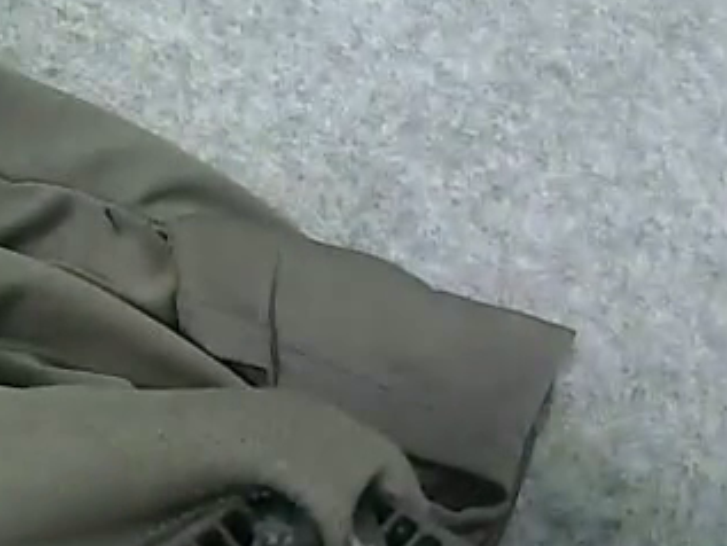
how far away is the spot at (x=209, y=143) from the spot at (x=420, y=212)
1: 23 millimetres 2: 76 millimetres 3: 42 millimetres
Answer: 2: 76 millimetres
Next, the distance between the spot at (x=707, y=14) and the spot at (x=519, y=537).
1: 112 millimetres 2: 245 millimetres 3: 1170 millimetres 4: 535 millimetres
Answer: 2: 245 millimetres
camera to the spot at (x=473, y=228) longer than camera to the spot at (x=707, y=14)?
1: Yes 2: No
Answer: 2: No
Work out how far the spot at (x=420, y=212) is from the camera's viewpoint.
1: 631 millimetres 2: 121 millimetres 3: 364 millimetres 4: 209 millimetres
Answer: 3: 364 millimetres
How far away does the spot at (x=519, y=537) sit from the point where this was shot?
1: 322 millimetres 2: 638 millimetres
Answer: 1: 322 millimetres
